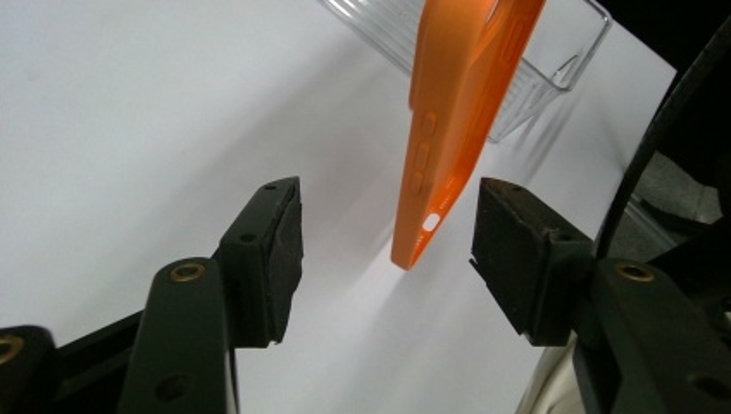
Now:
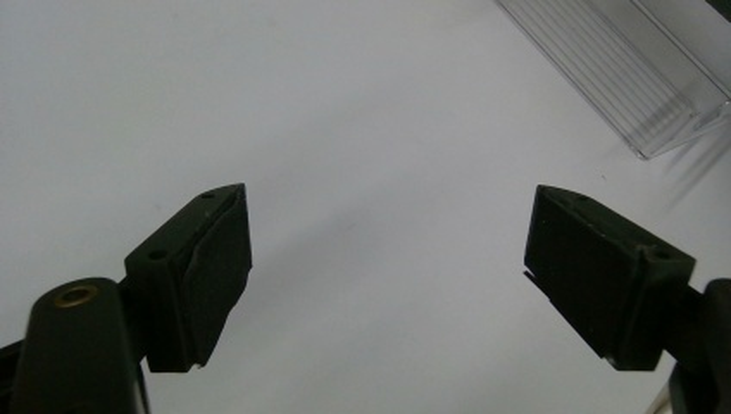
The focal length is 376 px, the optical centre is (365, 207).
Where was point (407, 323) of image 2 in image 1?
[255, 396]
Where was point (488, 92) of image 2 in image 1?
[319, 106]
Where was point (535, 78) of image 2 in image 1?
[370, 79]
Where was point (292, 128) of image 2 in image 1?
[79, 205]
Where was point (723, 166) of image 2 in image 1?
[567, 133]
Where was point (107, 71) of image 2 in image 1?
out of view
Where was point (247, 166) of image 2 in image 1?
[23, 267]
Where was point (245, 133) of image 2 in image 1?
[14, 226]
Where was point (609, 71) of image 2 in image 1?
hidden
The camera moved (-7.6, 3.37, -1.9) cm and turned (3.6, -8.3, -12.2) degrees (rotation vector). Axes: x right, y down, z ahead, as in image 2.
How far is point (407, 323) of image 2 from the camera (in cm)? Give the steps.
Match in image 1: (255, 396)
Lens distortion: small
Without the rotation = (255, 396) rotated by (-3.6, 8.3, 12.2) degrees = (270, 396)
Shift in x = 270 - 407 = -137 px
Pixels from centre = 270 - 365 = -95 px
Depth = (focal length * move right - pixels from centre * move ahead) / shift = (376 * (-7.6) - (-95) * (-1.9)) / (-137) = (-2857.6 - 180.5) / (-137) = -3038.1 / (-137) = 22.2 cm
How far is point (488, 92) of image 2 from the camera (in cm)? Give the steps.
Match in image 1: (319, 106)
Lens distortion: small
Without the rotation = (319, 106) rotated by (-3.6, 8.3, 12.2) degrees = (393, 130)
Shift in x = 393 - 488 = -95 px
Pixels from centre = 393 - 365 = 28 px
Depth = (focal length * move right - pixels from centre * move ahead) / shift = (376 * (-7.6) - 28 * (-1.9)) / (-95) = (-2857.6 - (-53.2)) / (-95) = -2804.4 / (-95) = 29.5 cm
